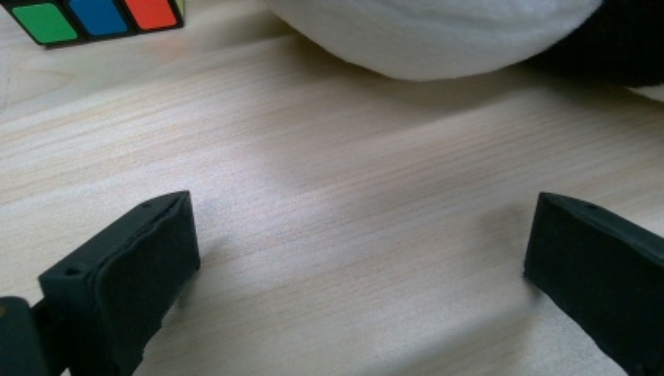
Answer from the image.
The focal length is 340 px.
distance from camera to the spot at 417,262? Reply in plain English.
The z-distance from the camera to the spot at 417,262 is 10 cm.
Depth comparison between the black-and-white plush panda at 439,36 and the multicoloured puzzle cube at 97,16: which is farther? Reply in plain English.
As for the black-and-white plush panda at 439,36 and the multicoloured puzzle cube at 97,16, the farther away is the multicoloured puzzle cube.
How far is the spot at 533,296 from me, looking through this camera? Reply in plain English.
The camera's distance to the spot at 533,296 comes out to 9 cm.
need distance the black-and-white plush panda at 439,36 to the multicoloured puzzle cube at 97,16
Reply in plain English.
The vector from the black-and-white plush panda at 439,36 to the multicoloured puzzle cube at 97,16 has a length of 13 cm.
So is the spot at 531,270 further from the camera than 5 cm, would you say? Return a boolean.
true
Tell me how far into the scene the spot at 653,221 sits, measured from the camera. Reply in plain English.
The picture puts the spot at 653,221 at a depth of 10 cm.
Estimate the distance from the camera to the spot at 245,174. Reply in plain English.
The camera is separated from the spot at 245,174 by 11 cm.
